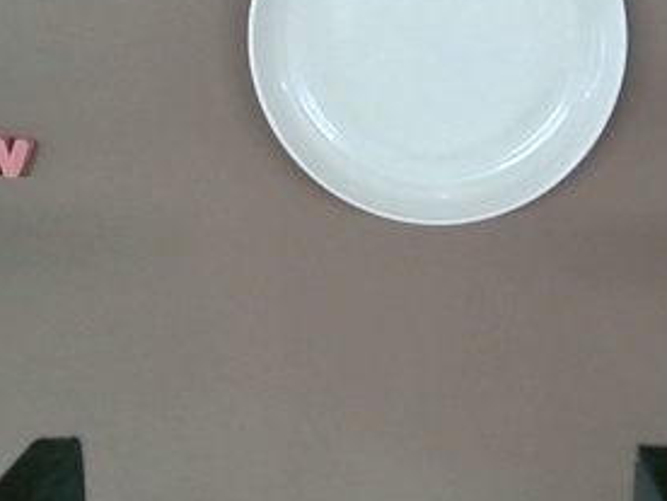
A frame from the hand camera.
Input: Would point (x=47, y=347) be more than 1000 millimeters from the camera in this shot? Reply YES or NO.
Output: NO.
Input: What distance is point (x=489, y=22) from the camera at? Measure in millimetres. Reply in plain English.
Output: Around 489 millimeters.
Input: Which lies at a shorter distance from the camera: point (x=479, y=127) or point (x=8, y=388)? Reply in plain English.
Output: That's point (x=479, y=127).
